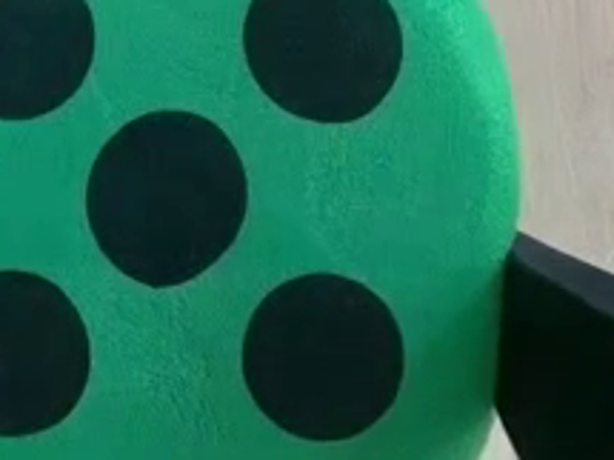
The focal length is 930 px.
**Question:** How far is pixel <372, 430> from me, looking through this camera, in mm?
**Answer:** Depth: 104mm.

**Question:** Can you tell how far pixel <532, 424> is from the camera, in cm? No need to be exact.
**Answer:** I'd estimate 10cm.

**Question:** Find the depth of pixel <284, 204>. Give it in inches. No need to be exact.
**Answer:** The camera is 4in from pixel <284, 204>.

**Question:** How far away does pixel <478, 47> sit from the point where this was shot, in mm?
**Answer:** Close to 106mm.

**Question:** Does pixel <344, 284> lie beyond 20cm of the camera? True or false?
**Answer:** false

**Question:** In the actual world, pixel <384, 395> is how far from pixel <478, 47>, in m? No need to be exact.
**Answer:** ~0.04m

